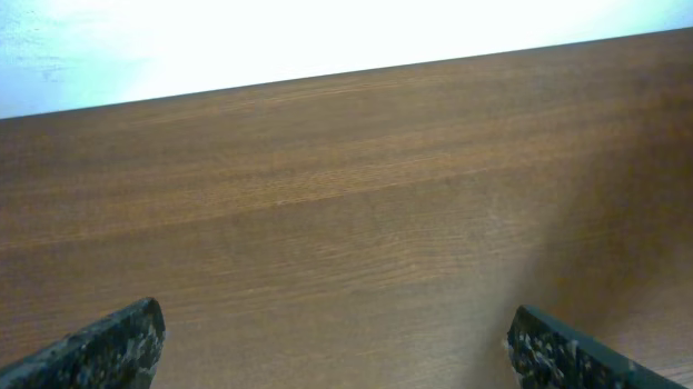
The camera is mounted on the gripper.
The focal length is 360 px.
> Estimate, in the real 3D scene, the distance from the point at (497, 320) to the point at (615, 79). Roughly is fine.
35 cm.
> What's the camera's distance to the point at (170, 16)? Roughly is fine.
30 cm.
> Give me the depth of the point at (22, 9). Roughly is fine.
27 cm.
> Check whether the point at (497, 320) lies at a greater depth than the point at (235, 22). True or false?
True.
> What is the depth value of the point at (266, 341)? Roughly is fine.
37 cm.
